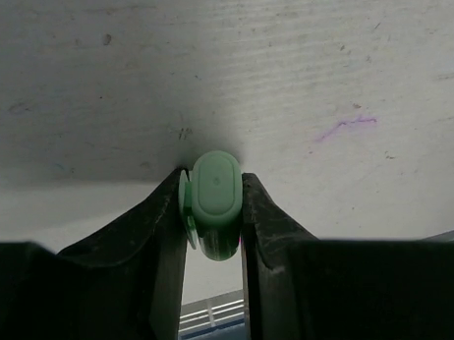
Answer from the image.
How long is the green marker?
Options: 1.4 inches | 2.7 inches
1.4 inches

